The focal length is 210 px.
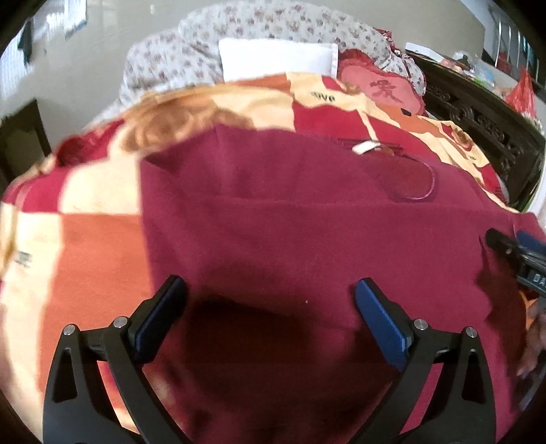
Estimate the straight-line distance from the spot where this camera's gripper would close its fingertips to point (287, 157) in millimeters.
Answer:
85

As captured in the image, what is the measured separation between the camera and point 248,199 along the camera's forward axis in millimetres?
125

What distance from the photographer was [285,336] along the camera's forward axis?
10.0 cm

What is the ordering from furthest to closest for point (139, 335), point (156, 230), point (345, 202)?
point (345, 202) → point (156, 230) → point (139, 335)

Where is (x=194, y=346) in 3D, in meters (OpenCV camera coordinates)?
(-0.041, 0.065, 0.093)

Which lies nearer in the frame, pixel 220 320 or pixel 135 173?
pixel 220 320

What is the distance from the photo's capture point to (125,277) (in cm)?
12.0

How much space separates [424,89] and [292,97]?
944 mm

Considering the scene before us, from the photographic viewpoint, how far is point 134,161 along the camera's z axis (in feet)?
0.500

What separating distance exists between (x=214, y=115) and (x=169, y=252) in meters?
0.203

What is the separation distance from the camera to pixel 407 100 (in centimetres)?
55.8

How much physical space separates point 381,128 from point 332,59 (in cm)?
48.7

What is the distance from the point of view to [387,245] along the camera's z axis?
0.123m

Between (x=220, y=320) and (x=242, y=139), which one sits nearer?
(x=220, y=320)

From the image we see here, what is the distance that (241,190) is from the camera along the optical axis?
12.7 centimetres

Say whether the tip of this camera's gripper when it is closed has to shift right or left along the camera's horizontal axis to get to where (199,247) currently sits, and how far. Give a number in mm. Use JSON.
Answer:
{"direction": "left", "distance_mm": 38}

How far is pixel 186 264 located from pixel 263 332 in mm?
55

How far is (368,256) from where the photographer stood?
0.394 feet

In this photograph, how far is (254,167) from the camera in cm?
13.6

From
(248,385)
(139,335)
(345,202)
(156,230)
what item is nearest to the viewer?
(139,335)

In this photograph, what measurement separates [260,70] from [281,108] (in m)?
0.394

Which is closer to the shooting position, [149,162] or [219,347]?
[219,347]

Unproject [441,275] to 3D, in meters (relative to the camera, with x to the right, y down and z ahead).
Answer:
(0.124, 0.038, 0.112)

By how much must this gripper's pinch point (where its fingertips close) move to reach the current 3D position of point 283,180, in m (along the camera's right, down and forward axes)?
(0.009, -0.063, 0.006)

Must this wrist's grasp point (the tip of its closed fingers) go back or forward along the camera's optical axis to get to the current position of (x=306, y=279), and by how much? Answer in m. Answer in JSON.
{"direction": "back", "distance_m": 0.019}

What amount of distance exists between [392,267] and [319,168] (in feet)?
0.280

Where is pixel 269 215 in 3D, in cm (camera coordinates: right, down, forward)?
(0.0, -0.5, 12.3)
